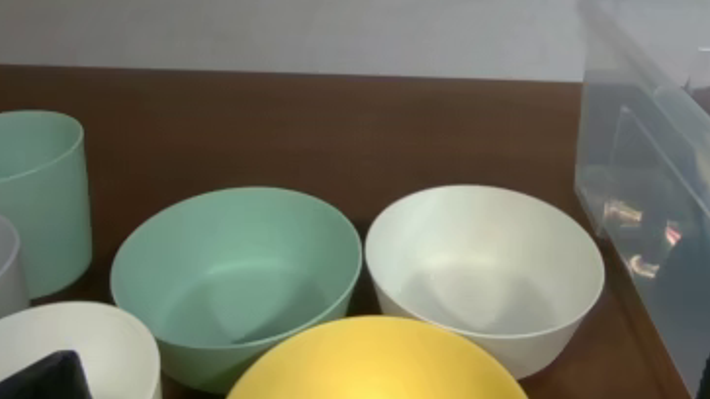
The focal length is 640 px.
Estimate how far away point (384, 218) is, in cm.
35.2
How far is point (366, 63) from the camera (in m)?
0.62
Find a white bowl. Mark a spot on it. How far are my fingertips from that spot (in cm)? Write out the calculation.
Where the fingertips would meet: at (396, 383), depth ≈ 9.5 cm
White bowl: at (486, 265), depth ≈ 37.8 cm
Forward = object depth − fingertip depth = 37.8 − 9.5 = 28.3 cm
Right of the fingertips ≈ 5.0 cm
Down from the fingertips ≈ 3.0 cm
Distance = √(forward² + right² + down²) = √(28.3² + 5.0² + 3.0²) = 28.9 cm
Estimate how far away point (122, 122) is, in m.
0.53
